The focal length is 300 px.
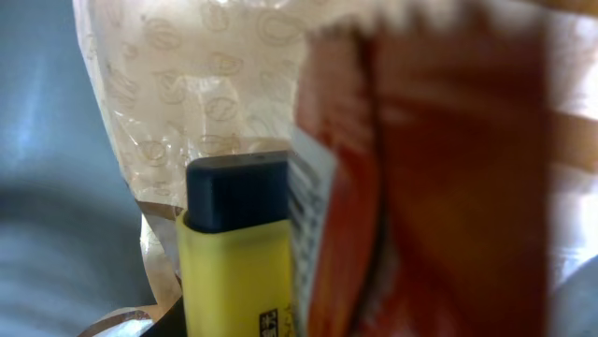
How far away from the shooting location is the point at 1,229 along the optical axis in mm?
131

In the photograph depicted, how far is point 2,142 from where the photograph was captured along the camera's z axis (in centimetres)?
12.1

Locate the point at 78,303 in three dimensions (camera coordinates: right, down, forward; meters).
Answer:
(-0.106, 0.064, 0.143)

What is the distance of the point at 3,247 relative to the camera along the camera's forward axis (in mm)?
133

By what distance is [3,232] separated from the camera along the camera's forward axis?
13.1 cm

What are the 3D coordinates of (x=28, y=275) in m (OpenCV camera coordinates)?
(-0.125, 0.049, 0.138)

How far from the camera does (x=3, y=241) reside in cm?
13.2

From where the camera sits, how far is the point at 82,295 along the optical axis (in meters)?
0.142

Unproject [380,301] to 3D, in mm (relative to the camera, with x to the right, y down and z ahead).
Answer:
(17, 28, 63)

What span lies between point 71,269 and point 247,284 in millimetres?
124

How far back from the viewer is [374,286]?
7.3 cm

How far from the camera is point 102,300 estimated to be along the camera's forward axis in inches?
5.63

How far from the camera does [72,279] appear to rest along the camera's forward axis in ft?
0.458
